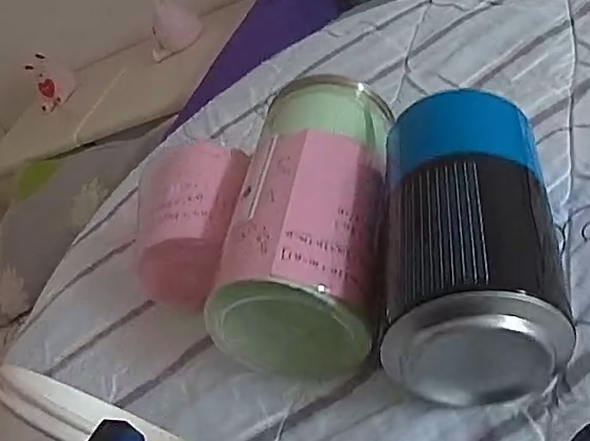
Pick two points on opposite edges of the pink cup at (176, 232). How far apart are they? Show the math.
True size ≈ 8.6 cm
Endpoints: (156, 301), (205, 140)
Apparent size = √((205 - 156)² + (301 - 140)²) = 168 px
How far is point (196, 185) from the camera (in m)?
0.315
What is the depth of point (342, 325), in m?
0.244
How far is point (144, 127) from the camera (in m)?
1.256
